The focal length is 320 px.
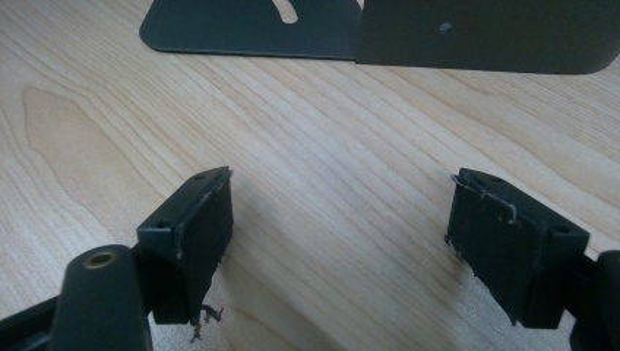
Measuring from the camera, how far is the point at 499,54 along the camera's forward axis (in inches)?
5.16

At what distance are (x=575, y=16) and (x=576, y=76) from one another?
0.033 metres

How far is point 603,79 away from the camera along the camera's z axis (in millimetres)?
136

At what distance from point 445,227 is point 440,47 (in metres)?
0.075

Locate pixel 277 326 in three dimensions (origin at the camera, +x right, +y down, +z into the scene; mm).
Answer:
(-9, 44, 91)

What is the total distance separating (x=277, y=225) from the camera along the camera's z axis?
4.14 inches

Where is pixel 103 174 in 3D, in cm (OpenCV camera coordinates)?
(-7.5, 0.0, 11.5)

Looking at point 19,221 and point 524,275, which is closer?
point 524,275

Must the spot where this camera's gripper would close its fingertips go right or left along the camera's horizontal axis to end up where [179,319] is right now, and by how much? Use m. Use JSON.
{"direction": "left", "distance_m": 0.036}

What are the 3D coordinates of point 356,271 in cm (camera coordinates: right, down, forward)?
(1.4, 3.0, 9.8)

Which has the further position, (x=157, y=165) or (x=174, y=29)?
(x=174, y=29)

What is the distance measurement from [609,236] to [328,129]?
0.100 meters

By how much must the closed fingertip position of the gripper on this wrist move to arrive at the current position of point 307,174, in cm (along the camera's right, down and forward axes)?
(-0.9, -0.7, 0.2)

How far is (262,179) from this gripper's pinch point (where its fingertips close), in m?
0.026

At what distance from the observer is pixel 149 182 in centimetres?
11.3

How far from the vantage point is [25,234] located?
10.4 cm

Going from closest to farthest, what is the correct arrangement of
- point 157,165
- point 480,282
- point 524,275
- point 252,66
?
point 524,275, point 480,282, point 157,165, point 252,66

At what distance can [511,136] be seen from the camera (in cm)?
12.2

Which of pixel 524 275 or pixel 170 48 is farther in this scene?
pixel 170 48

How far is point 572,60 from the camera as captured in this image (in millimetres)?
131

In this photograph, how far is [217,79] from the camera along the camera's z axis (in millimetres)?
137

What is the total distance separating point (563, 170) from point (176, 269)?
131 mm

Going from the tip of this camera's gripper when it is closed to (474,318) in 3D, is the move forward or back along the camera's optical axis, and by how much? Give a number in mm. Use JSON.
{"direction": "back", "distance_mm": 21}

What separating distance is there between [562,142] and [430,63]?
0.059m

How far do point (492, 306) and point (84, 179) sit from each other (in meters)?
0.142

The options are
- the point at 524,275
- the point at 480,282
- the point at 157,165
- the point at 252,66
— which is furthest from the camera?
the point at 252,66

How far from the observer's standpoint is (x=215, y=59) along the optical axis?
5.62 inches
